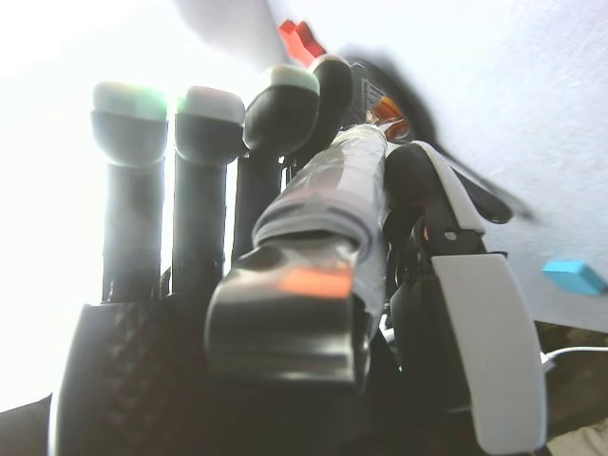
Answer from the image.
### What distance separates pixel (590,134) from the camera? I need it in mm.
194 mm, roughly.

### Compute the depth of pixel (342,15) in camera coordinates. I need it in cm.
28.9 cm or so.

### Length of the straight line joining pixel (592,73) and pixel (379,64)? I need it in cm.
I'd say 18.6 cm.

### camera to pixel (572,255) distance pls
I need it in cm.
Roughly 31.2 cm from the viewpoint.

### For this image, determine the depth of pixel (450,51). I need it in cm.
Pixel (450,51) sits about 23.0 cm away.

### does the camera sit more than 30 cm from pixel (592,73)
No.

